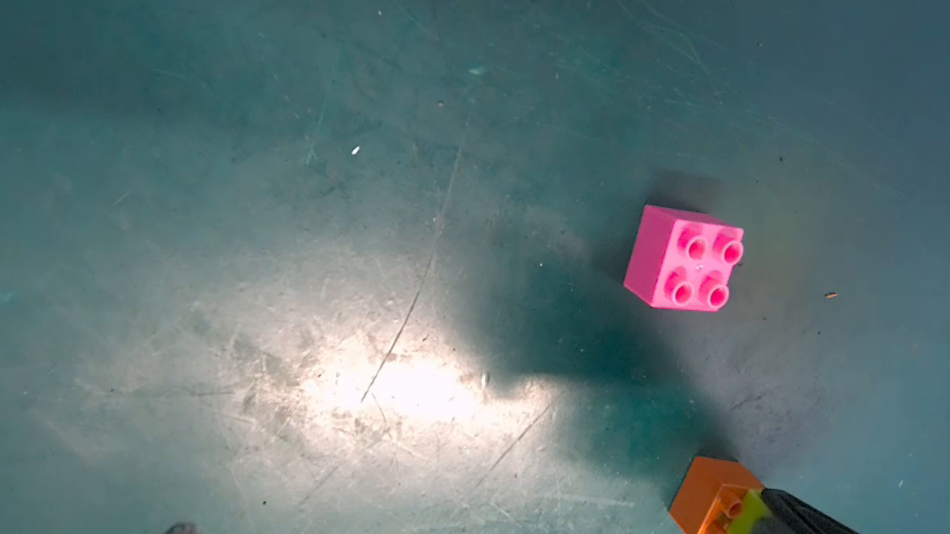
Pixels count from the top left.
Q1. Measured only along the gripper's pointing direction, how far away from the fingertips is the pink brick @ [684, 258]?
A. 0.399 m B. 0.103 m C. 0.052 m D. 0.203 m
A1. B

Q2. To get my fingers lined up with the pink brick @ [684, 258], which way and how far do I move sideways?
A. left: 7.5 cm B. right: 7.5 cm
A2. B

